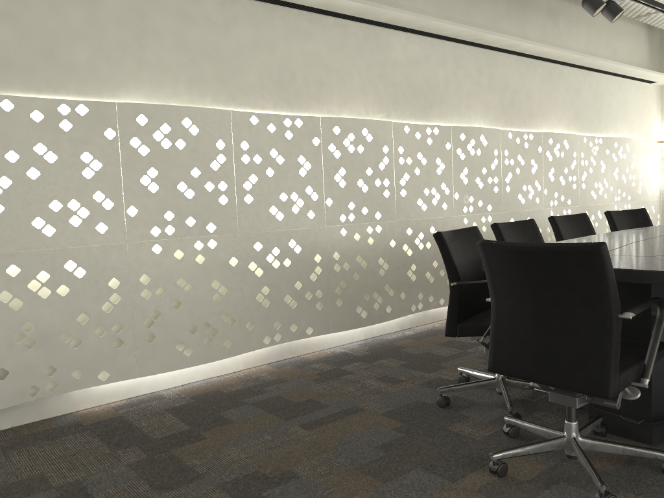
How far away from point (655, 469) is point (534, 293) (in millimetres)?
711

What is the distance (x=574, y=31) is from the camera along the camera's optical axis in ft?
17.3

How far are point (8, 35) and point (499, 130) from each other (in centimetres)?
338

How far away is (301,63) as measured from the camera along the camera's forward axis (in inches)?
133

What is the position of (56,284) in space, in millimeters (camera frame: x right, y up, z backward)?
(-1200, -157, -2506)

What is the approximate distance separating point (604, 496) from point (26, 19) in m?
2.80

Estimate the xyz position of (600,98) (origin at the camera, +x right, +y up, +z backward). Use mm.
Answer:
(2611, 1462, -5599)

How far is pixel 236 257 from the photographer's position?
307 centimetres

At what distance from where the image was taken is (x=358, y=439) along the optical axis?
218 centimetres

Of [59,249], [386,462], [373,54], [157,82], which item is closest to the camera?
[386,462]

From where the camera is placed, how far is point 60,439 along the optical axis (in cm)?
231

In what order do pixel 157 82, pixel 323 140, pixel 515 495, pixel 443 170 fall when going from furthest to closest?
pixel 443 170 → pixel 323 140 → pixel 157 82 → pixel 515 495

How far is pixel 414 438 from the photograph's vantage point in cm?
216

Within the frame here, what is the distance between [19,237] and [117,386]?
84cm

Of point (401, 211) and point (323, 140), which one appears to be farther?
point (401, 211)

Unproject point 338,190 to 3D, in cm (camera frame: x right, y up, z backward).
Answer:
(4, 35, -350)

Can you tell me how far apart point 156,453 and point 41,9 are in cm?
194

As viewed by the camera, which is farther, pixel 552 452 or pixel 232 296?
pixel 232 296

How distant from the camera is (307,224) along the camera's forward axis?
131 inches

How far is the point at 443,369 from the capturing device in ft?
9.90

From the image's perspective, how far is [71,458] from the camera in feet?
6.99

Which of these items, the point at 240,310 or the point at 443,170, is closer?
the point at 240,310

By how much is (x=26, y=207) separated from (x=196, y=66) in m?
1.10
